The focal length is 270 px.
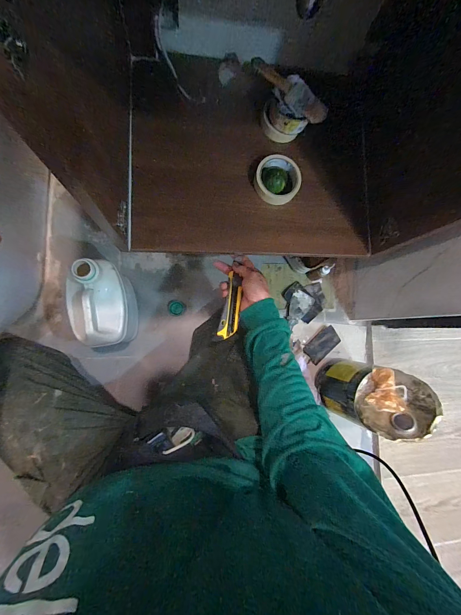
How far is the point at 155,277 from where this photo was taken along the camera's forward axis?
77.4 centimetres

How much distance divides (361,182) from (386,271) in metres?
0.257

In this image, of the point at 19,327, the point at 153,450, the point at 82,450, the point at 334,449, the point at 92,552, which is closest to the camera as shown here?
the point at 92,552

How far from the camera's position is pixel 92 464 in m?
0.460

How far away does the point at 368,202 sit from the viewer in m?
0.571

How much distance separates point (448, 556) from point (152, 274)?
1.200m

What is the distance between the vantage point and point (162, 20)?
504 mm

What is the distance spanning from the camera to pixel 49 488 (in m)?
0.430

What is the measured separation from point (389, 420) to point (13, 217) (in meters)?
0.896

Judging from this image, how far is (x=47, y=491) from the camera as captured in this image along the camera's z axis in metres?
0.428

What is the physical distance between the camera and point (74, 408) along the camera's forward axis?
0.498 metres

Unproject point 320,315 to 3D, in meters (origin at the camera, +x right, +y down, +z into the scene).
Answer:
(0.286, 0.024, 0.859)

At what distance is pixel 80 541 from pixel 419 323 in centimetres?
82.0

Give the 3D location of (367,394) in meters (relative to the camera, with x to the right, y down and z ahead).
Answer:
(0.311, 0.198, 0.614)

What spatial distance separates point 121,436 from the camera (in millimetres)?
499

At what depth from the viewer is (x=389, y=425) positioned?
567 millimetres

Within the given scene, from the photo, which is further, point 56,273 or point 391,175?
point 56,273

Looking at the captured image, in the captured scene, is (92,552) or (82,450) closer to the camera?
(92,552)

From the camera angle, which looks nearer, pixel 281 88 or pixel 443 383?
pixel 281 88

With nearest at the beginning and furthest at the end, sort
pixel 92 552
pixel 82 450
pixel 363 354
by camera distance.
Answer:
1. pixel 92 552
2. pixel 82 450
3. pixel 363 354

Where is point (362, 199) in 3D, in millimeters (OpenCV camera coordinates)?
(284, -232, 579)

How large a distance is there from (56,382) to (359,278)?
80.7 centimetres

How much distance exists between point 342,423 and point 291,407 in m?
0.568
